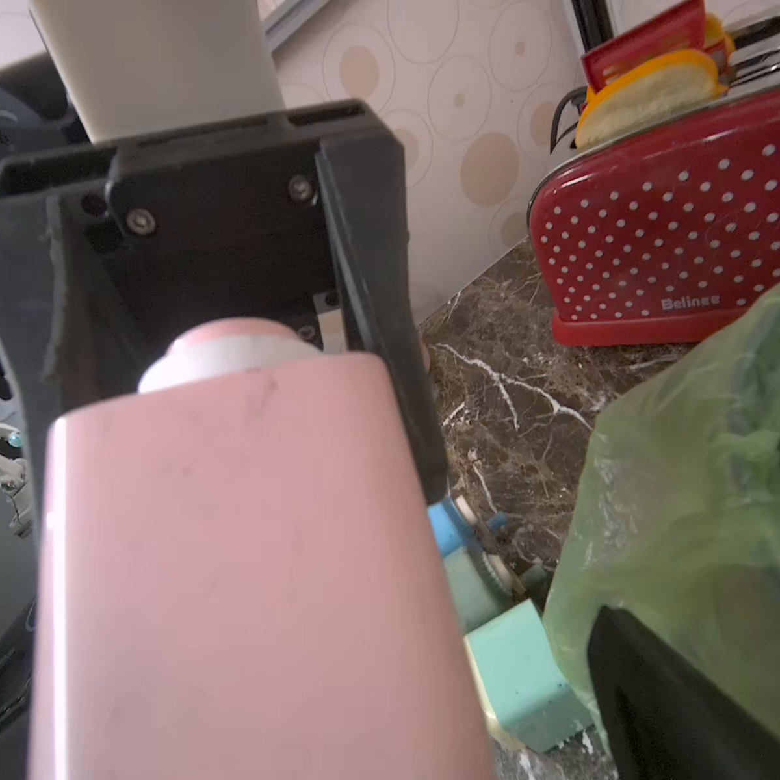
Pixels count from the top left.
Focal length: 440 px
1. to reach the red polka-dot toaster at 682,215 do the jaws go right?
Yes
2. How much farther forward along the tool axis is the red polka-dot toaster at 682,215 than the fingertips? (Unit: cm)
Approx. 30.4 cm.
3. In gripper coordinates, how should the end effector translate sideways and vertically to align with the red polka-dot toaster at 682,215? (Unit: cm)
23.2 cm right, 4.8 cm up.
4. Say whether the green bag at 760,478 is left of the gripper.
No
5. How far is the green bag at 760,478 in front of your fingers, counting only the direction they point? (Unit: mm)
26 mm forward.
